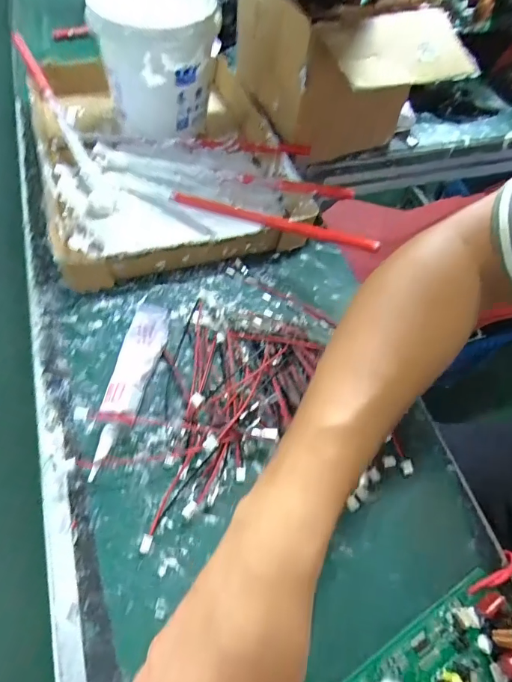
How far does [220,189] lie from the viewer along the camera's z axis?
0.460m

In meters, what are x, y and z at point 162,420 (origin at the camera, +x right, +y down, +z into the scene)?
(-0.070, 0.059, 0.324)

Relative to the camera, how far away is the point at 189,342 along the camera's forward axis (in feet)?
1.174

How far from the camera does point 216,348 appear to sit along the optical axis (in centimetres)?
35.6

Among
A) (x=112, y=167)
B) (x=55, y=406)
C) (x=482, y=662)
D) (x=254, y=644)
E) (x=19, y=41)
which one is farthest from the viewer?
(x=19, y=41)

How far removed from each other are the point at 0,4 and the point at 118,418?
81.0cm

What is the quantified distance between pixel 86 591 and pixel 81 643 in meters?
0.026

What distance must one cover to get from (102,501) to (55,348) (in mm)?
132

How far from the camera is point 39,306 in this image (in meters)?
0.370

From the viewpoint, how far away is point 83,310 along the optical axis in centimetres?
36.9

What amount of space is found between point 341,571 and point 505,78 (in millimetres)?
633

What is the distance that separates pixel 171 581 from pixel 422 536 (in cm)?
17.0

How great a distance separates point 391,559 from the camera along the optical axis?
28.7cm

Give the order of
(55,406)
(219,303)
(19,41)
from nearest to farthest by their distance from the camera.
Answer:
(55,406) < (219,303) < (19,41)

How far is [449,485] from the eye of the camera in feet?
1.045

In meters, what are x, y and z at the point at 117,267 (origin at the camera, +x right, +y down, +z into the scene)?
(-0.117, -0.062, 0.369)

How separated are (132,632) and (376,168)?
1.686 feet

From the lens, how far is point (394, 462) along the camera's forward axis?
12.44 inches

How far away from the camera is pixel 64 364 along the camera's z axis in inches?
13.38

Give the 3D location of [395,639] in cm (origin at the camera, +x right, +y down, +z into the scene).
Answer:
(8.4, 18.0, 26.2)

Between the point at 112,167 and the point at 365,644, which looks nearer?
the point at 365,644

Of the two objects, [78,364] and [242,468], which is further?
[78,364]
